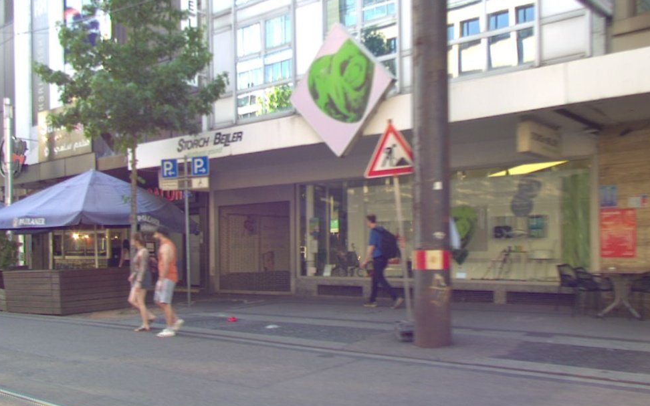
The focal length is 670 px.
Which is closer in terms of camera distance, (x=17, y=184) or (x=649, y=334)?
(x=649, y=334)

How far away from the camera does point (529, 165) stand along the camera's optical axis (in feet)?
43.6

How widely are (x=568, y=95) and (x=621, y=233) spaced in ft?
10.7

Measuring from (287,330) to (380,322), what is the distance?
1664 mm

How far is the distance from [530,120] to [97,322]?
9428 mm

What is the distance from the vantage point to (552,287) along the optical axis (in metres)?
12.9

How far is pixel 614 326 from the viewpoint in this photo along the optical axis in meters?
10.2

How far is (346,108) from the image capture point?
41.0ft

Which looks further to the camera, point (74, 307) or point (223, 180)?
point (223, 180)

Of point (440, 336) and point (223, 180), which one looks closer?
point (440, 336)

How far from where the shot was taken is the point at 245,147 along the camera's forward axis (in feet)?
47.3

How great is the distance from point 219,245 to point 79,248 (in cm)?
886

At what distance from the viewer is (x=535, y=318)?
11478 millimetres

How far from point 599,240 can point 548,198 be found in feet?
5.79

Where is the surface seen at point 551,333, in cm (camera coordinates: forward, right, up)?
(983, 332, -187)

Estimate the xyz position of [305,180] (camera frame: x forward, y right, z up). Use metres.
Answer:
(16.93, -0.51, 0.55)

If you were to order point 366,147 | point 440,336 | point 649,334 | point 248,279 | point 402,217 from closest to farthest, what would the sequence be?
point 440,336 < point 649,334 < point 366,147 < point 402,217 < point 248,279

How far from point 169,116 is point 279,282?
5984mm

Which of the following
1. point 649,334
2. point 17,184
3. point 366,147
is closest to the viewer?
point 649,334

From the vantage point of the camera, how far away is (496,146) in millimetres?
13777

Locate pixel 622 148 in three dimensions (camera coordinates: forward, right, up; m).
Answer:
(12.00, 5.22, 0.93)

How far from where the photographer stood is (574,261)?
13407 mm

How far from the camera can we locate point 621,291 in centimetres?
1102
